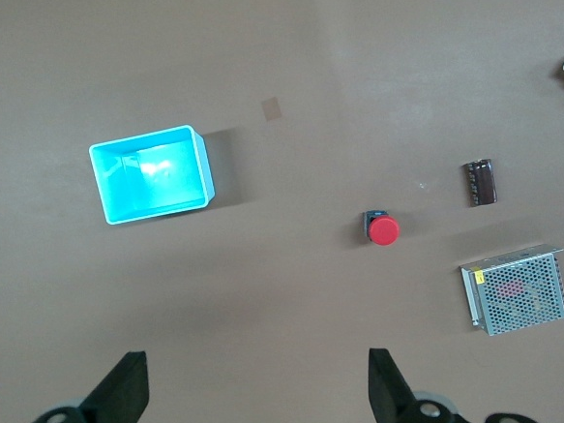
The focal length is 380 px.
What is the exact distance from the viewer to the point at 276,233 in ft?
1.852

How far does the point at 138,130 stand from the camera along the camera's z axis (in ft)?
1.831

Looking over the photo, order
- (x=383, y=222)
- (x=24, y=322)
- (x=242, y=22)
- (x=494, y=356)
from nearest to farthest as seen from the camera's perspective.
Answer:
(x=383, y=222), (x=242, y=22), (x=494, y=356), (x=24, y=322)

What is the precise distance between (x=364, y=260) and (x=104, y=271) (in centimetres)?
40.3

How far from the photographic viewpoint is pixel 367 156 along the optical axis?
0.544 metres

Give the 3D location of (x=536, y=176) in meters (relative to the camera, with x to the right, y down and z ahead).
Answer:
(0.365, -0.050, 0.533)

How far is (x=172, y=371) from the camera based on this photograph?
0.600 metres

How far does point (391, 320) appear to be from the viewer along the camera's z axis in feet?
1.870

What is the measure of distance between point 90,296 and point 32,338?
0.127 metres

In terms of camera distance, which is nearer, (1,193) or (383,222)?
(383,222)

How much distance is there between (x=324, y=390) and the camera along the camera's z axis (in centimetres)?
58.9

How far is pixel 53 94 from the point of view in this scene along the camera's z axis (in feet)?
1.835

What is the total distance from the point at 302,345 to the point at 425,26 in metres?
0.498

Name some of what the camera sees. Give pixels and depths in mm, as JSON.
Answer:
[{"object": "cyan box", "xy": [152, 172], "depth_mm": 564}]

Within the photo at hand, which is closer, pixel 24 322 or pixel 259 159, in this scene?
pixel 259 159

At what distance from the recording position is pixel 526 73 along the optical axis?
20.37 inches

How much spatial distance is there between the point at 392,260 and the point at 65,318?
0.527 metres

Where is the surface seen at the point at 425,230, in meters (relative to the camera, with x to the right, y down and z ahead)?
(0.211, 0.029, 0.551)
